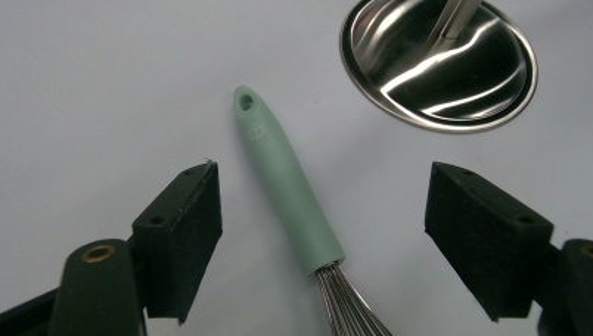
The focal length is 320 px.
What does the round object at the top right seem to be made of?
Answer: Shiny polished metal
The point at (242, 108) or the point at (43, 317): which one is nearer the camera?
Answer: The point at (43, 317)
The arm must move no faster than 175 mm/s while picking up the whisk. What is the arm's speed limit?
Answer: The arm's speed limit is 175 mm/s.
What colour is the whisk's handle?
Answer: The whisk's handle is pale green.
Distance of the spot @ (440, 58) from the lens (mm)?
Answer: 230mm
Which is the more faraway one, the whisk @ (291, 193) or the counter @ (89, 77)?
Answer: The counter
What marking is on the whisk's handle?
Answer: There is a small, faint, light logo near the end with the hole.
Tell me the distance from the camera to the point at (170, 126). (in mm)
Answer: 209mm
